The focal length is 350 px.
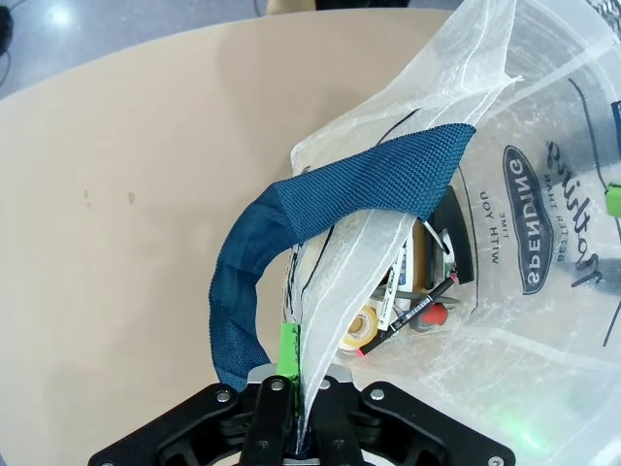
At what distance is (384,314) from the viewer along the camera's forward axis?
226 millimetres

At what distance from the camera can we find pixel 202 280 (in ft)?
1.227

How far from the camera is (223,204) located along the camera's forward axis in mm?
378

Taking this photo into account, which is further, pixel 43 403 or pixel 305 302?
pixel 43 403

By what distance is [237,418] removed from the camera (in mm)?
95

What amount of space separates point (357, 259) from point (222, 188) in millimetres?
295

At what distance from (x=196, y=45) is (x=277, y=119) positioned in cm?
14.7

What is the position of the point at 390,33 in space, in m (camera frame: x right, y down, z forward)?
(0.101, -0.301, 0.411)

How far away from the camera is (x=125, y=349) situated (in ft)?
1.164

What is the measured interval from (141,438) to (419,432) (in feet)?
0.246

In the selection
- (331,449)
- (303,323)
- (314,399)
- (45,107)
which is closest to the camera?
(331,449)

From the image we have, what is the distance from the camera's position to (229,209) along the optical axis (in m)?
0.380

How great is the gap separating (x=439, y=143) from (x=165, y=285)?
34.5 centimetres

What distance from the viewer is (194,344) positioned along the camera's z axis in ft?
1.221

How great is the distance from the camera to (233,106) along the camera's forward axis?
377mm

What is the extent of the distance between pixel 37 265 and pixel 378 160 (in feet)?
1.385

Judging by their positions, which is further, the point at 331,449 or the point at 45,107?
the point at 45,107

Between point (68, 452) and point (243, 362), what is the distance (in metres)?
0.404

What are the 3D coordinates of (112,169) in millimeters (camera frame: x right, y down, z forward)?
(-238, -96, 350)

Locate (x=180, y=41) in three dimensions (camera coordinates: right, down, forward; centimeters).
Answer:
(-17.1, -26.4, 36.2)

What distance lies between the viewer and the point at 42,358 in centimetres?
32.8

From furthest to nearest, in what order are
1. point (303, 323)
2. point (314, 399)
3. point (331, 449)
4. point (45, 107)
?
point (45, 107) > point (303, 323) > point (314, 399) > point (331, 449)

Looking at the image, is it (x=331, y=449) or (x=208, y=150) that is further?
(x=208, y=150)
